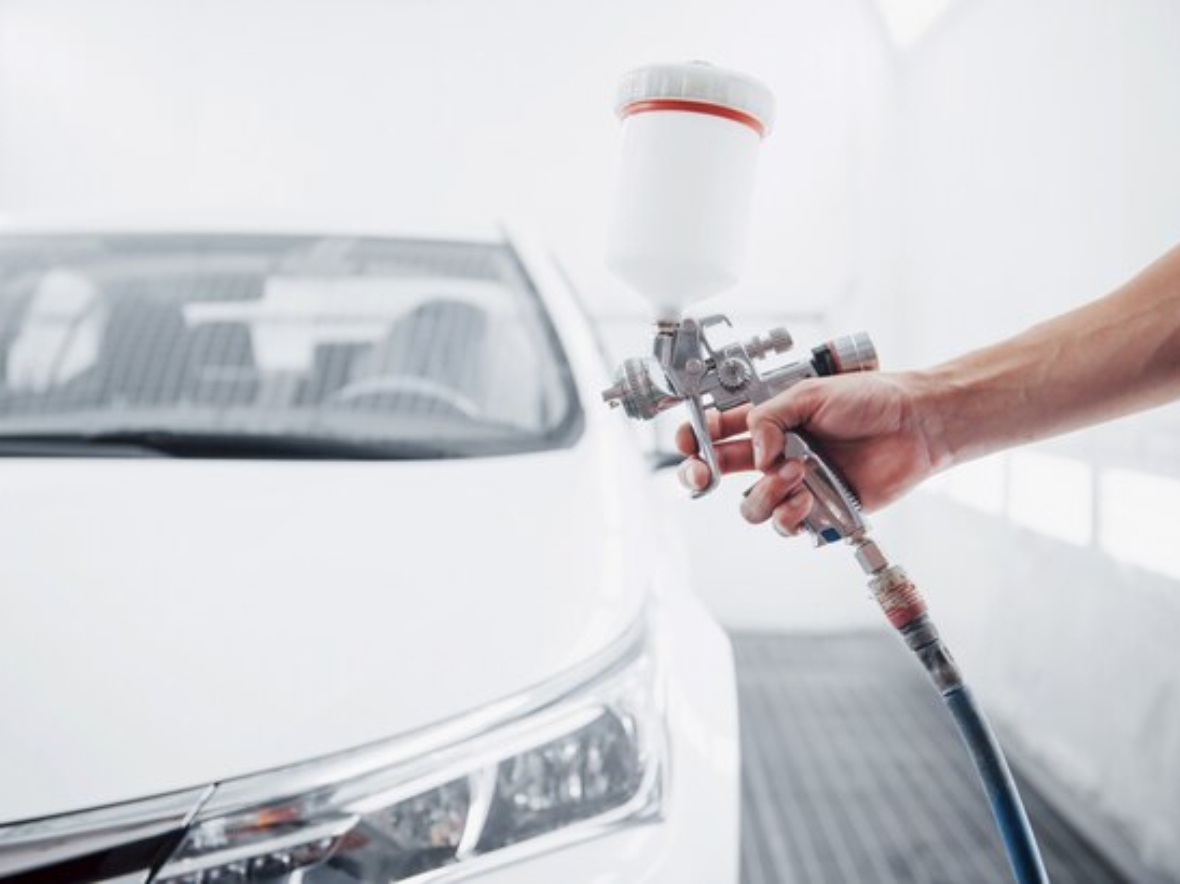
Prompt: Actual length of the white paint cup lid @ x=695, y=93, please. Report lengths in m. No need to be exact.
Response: Approx. 0.09 metres

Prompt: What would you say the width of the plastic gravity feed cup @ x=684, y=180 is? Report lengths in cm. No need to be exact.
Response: Approx. 9 centimetres

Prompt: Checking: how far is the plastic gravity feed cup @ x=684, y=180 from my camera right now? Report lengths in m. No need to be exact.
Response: Approx. 0.71 metres

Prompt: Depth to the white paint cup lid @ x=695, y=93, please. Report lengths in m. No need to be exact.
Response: Approx. 0.69 metres

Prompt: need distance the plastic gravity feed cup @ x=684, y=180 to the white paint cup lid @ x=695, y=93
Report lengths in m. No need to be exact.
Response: Approx. 0.05 metres

